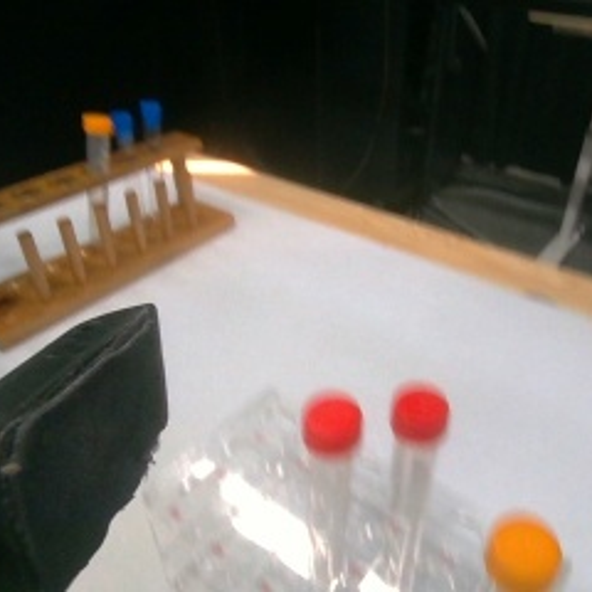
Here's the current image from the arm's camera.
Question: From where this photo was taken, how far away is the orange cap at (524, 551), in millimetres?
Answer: Somewhere near 153 mm.

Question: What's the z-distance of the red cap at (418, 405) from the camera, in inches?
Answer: 7.5 in or so.

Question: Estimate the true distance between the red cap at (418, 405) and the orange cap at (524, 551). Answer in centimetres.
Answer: About 5.8 cm apart.

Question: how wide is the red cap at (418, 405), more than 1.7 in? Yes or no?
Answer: no

